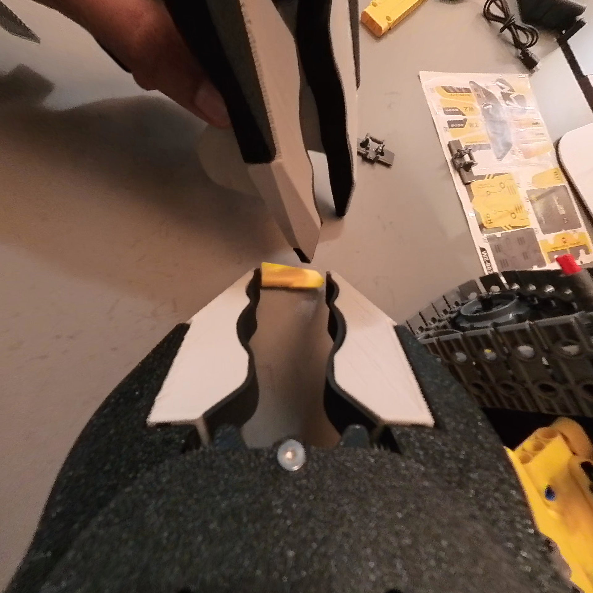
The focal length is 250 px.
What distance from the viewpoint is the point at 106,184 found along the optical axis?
145mm

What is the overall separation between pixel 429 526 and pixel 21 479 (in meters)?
0.17

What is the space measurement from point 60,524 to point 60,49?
24.2 centimetres

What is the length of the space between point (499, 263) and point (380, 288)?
0.356ft

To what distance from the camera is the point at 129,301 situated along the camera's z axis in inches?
5.40

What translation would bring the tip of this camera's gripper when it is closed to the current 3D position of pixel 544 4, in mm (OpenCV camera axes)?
(244, -273, 92)

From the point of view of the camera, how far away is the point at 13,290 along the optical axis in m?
0.13

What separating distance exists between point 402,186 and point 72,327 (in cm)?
23.1

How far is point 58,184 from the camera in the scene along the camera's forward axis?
13.9 centimetres

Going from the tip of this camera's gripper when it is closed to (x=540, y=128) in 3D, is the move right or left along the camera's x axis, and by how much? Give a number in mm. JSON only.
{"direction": "right", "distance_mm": 231}

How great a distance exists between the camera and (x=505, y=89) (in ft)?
0.77

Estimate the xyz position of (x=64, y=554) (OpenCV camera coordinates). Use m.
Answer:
(-0.040, 0.044, 0.042)

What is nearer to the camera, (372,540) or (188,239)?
(372,540)

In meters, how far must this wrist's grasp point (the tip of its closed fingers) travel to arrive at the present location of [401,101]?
0.18

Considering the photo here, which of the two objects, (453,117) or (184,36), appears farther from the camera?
(453,117)

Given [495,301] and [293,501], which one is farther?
[495,301]

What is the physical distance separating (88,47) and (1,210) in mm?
117

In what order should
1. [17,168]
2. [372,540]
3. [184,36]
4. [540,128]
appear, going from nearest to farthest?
[372,540], [184,36], [17,168], [540,128]

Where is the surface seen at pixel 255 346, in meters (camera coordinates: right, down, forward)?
(-0.024, 0.030, 0.148)

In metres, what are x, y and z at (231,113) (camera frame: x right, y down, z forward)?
(-0.022, -0.060, 0.082)

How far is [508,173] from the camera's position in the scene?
21.8cm

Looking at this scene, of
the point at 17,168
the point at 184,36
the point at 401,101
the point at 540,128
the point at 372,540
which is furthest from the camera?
the point at 540,128

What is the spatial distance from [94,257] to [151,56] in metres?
0.10

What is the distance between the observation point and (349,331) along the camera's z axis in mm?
90

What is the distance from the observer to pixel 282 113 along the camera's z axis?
88 mm

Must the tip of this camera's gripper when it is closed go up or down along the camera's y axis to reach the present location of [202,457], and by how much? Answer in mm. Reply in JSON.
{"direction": "down", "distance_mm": 48}

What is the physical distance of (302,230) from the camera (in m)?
0.12
